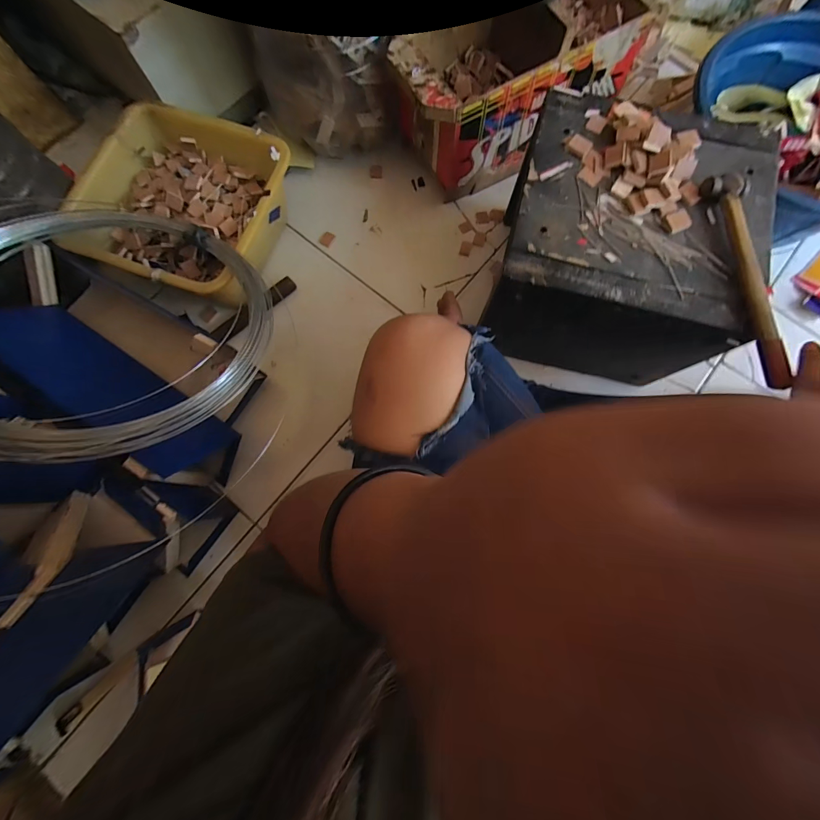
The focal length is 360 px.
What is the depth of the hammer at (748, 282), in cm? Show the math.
Opposite edges: (719, 177), (771, 389)
Real size across the view ≈ 22.8 cm
Size in pixels = √((771 − 719)² + (389 − 177)²) = 218 px
Depth = focal length × real size ÷ size in pixels = 360 × 22.8 ÷ 218 = 37.7 cm
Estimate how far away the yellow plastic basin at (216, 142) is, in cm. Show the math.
Opposite edges: (87, 167), (283, 231)
Real size across the view ≈ 32.8 cm
Size in pixels = √((283 − 87)² + (231 − 167)²) = 206 px
Depth = focal length × real size ÷ size in pixels = 360 × 32.8 ÷ 206 = 57.3 cm
